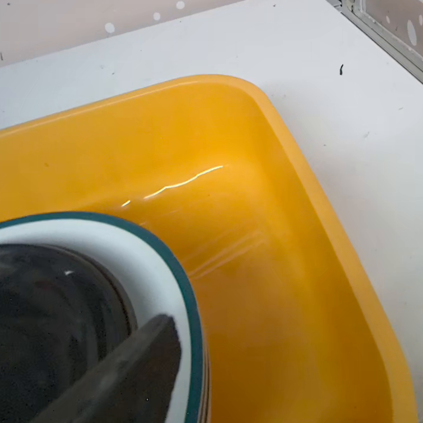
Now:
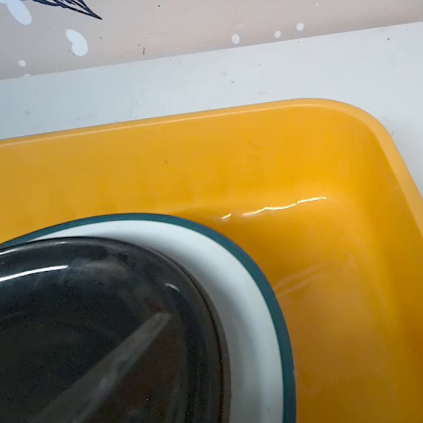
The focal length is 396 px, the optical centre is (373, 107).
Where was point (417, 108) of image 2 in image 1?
[306, 68]
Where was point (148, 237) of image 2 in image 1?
[41, 236]
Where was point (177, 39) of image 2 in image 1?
[41, 38]
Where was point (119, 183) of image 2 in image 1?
out of view
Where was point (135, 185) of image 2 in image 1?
[17, 193]
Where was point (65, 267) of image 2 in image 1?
out of view
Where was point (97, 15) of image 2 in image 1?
out of view
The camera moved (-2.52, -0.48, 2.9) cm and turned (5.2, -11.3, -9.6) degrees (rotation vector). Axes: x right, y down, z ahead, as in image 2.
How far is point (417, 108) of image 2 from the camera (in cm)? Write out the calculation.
In image 1: (306, 68)
Lens distortion: small
With the camera's turn undone = (306, 68) rotated by (-5.2, 11.3, 9.6) degrees = (389, 100)
Shift in x = 389 − 417 = -28 px
Pixels from centre = 389 − 373 = 16 px
Depth = (focal length × move right − pixels from centre × move ahead) ÷ shift = (396 × (-2.52) − 16 × 2.9) ÷ (-28) = (-997.92 − 46.4) ÷ (-28) = -1044.32 ÷ (-28) = 37.3 cm
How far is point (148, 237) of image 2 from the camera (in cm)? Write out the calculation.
In image 1: (41, 236)
Lens distortion: small, but non-square pixels can throw off triangulation
Estimated depth ≈ 18.2 cm
